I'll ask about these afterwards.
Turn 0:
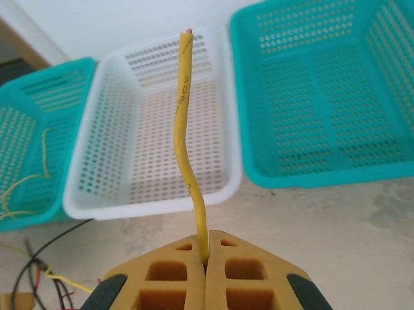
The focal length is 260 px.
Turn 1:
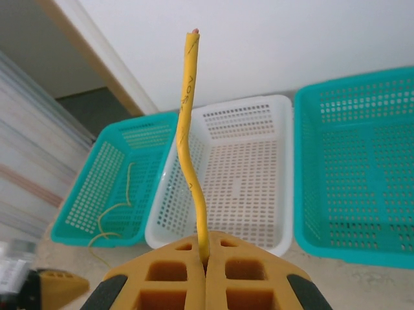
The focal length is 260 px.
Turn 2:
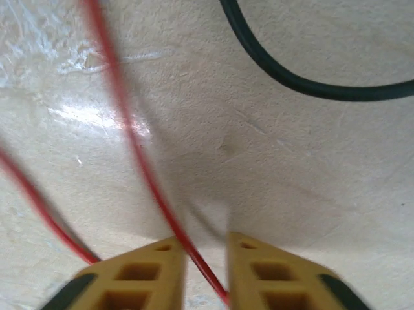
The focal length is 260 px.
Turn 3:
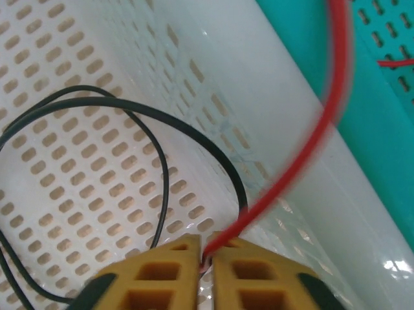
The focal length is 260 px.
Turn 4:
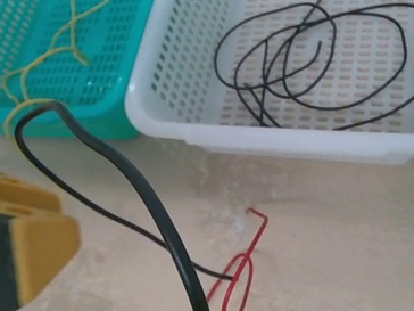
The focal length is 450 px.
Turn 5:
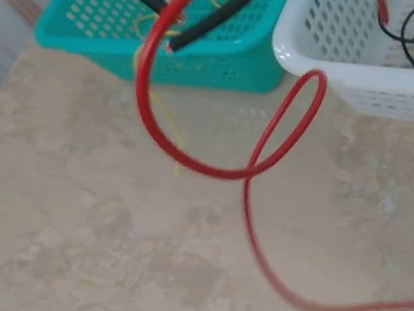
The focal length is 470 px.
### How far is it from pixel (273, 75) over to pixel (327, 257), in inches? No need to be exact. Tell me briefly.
My estimate is 6 inches.

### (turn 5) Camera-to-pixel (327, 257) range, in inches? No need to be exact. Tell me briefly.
Somewhere near 14 inches.

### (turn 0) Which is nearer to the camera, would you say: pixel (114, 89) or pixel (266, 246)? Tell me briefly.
Pixel (266, 246) is closest.

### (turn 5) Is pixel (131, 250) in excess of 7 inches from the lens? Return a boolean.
True

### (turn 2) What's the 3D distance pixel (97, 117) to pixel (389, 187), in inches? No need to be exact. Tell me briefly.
4 inches

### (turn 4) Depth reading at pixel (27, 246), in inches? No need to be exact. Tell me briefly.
7 inches from the camera.

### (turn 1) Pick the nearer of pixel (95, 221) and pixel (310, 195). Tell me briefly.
That would be pixel (310, 195).

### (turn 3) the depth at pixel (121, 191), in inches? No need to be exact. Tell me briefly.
That's 6 inches.

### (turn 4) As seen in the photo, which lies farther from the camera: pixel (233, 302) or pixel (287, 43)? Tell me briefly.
It's pixel (287, 43).

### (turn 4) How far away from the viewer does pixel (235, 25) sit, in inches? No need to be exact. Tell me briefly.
Around 19 inches.

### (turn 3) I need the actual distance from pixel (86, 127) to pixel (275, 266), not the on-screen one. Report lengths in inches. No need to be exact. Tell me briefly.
5 inches or so.

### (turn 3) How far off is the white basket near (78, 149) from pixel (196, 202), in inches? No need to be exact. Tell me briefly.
Looks like 3 inches.

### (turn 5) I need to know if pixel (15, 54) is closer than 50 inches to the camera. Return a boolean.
True

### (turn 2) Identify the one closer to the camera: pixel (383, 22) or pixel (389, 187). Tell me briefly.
Pretty sure it's pixel (383, 22).

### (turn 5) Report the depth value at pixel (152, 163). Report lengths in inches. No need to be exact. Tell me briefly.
About 18 inches from the camera.

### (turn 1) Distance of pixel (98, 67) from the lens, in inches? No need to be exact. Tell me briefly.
Roughly 30 inches from the viewpoint.

